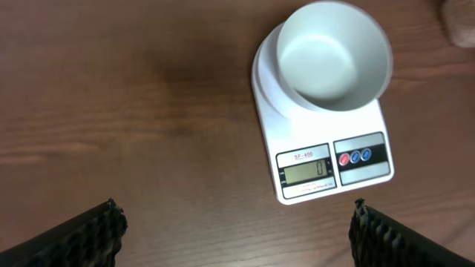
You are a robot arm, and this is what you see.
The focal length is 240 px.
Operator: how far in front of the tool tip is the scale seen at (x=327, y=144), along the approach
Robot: roughly 18.5 centimeters
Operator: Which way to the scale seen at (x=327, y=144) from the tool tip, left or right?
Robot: right
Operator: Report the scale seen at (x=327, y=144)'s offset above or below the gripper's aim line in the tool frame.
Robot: down 6.8 centimeters
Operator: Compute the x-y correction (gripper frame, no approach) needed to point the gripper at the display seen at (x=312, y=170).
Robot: right 8.8 centimeters, then down 9.4 centimeters
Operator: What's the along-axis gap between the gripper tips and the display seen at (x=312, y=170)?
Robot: roughly 16.9 centimeters
